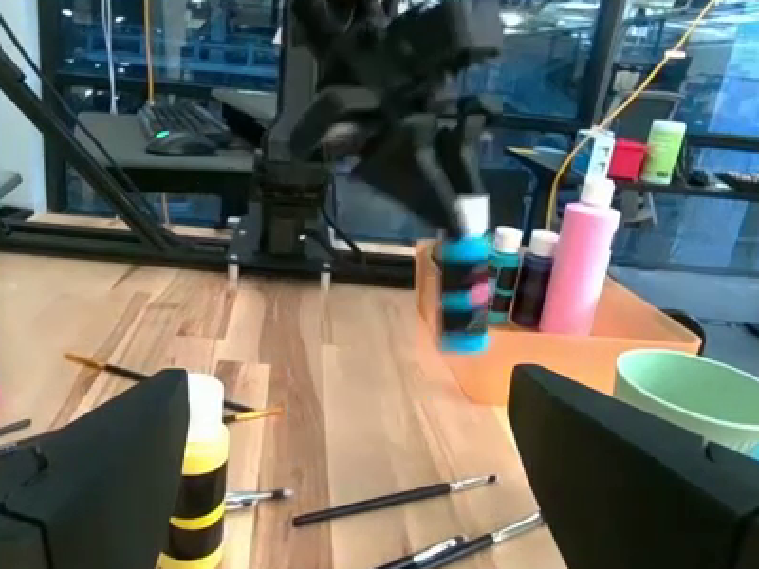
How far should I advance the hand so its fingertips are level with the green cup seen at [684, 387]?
Approx. 21.2 cm

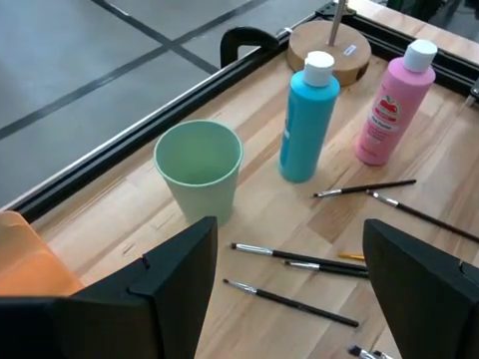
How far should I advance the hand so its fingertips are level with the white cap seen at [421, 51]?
Approx. 24.8 cm

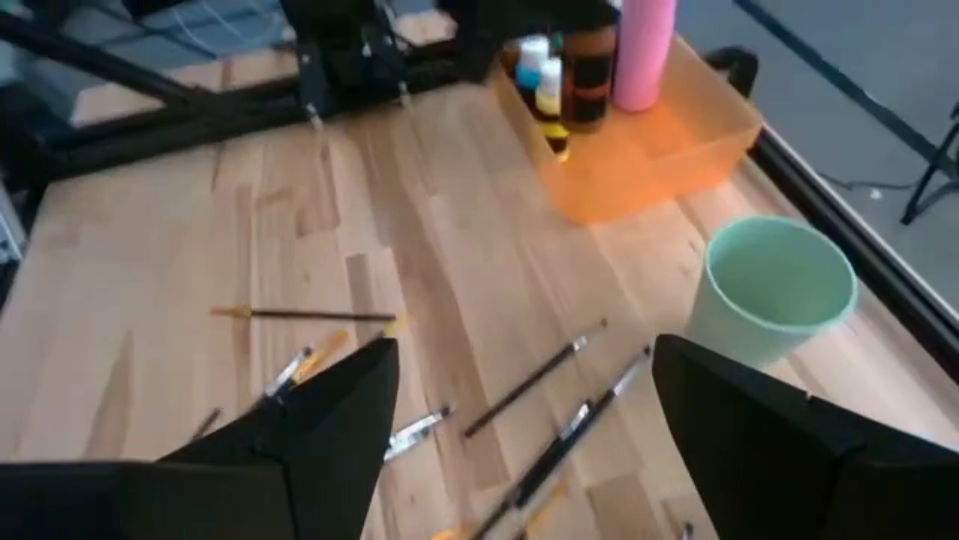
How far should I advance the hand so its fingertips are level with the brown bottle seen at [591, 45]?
Approx. 35.8 cm

